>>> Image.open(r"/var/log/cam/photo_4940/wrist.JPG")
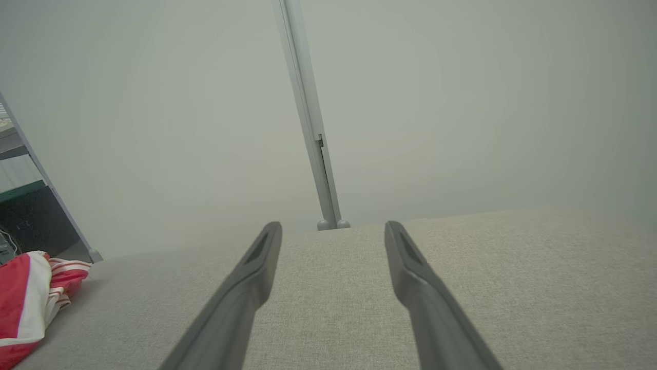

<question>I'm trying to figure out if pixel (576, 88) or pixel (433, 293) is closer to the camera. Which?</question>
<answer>pixel (433, 293)</answer>
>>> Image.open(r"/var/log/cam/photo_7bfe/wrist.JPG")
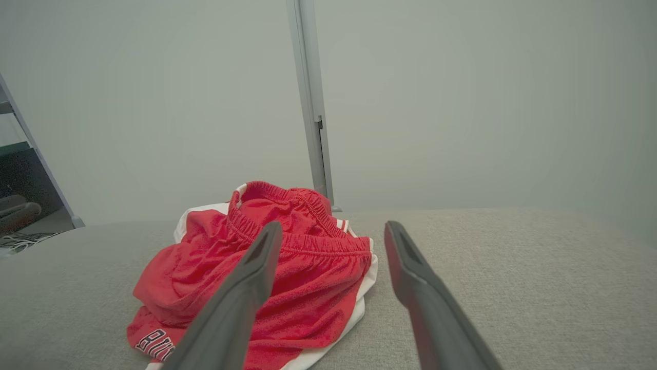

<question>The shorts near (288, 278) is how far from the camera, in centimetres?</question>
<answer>19.9</answer>
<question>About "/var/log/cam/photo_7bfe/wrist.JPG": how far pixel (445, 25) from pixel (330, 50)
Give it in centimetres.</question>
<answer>25.5</answer>
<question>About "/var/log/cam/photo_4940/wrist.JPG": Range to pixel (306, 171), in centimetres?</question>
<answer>73.7</answer>
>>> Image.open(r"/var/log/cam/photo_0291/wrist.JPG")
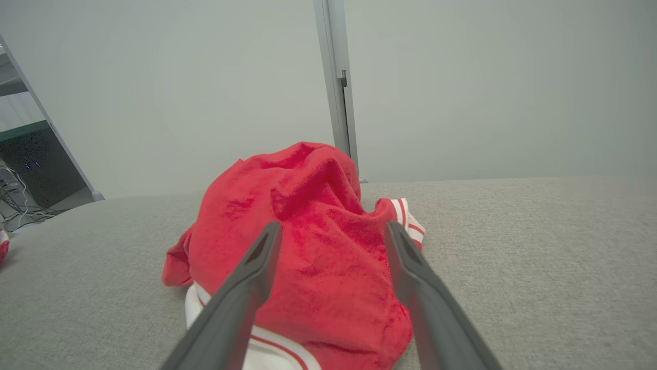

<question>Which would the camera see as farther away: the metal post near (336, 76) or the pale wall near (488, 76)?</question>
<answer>metal post</answer>
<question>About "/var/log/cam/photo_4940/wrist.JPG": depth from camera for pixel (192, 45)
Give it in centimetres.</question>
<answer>64.4</answer>
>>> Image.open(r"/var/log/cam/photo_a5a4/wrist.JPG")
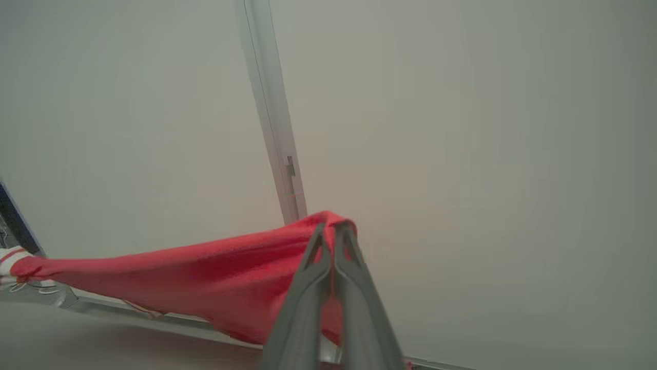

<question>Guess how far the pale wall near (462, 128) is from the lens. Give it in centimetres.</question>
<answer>32.3</answer>
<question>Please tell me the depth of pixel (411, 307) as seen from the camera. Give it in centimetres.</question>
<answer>45.4</answer>
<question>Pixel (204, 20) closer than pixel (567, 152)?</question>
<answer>No</answer>
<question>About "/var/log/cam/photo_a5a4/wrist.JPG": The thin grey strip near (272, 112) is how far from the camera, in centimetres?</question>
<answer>41.4</answer>
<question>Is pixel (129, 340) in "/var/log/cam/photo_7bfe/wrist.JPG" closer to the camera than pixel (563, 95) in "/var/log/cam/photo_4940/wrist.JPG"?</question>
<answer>Yes</answer>
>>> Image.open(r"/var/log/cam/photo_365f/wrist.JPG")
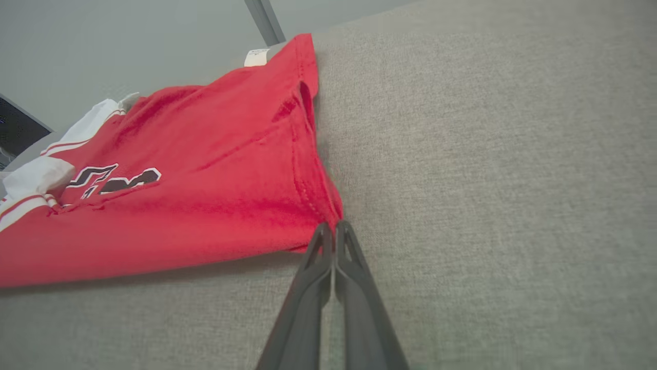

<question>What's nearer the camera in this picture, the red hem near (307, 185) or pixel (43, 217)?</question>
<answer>red hem near (307, 185)</answer>
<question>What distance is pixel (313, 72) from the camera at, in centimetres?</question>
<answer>21.5</answer>
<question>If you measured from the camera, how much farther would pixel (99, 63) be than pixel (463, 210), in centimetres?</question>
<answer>55.9</answer>
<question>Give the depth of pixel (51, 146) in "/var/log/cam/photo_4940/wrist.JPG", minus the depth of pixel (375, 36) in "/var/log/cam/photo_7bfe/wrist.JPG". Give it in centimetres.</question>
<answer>24.7</answer>
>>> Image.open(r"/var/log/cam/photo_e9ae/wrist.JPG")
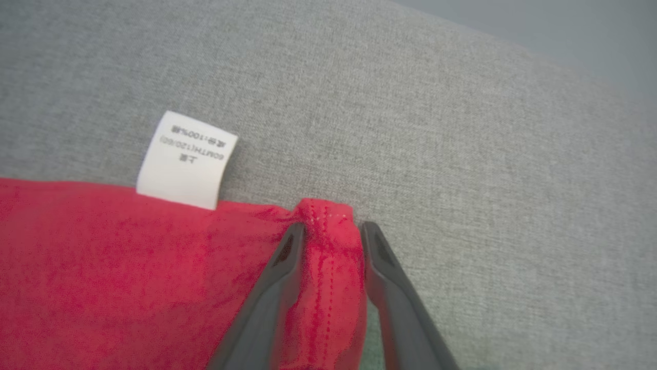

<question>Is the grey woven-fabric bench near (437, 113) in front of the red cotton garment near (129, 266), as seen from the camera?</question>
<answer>No</answer>
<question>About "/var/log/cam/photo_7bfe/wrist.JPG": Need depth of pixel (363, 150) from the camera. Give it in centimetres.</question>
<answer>67.6</answer>
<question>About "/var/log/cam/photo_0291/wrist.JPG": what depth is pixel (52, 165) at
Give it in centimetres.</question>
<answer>146.9</answer>
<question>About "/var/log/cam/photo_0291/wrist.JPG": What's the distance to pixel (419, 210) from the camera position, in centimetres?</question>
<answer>28.4</answer>
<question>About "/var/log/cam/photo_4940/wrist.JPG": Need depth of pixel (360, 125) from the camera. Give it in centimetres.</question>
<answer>65.1</answer>
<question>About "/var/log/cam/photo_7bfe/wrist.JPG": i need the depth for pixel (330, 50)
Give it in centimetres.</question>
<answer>59.3</answer>
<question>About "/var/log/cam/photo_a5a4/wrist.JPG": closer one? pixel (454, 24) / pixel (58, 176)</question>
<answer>pixel (454, 24)</answer>
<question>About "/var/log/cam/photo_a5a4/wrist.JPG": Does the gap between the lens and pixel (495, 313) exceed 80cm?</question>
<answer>No</answer>
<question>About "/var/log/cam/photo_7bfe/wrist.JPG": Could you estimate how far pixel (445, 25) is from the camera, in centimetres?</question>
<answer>53.5</answer>
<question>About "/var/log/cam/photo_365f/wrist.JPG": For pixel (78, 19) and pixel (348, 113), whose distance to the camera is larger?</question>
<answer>pixel (78, 19)</answer>
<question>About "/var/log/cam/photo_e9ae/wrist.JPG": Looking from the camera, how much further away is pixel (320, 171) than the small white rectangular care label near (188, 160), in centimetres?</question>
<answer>2.0</answer>
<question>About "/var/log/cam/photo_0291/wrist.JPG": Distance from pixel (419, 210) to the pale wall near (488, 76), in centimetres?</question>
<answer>40.6</answer>
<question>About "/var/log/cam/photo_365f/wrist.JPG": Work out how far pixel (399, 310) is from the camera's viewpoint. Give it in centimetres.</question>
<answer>10.6</answer>
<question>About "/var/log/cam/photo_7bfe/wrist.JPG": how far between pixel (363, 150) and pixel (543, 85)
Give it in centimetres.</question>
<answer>42.3</answer>
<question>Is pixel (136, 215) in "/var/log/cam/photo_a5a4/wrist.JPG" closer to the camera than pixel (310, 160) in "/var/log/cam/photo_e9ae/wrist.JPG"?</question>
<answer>No</answer>
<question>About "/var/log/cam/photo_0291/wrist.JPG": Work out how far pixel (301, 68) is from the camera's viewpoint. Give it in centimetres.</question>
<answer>58.8</answer>
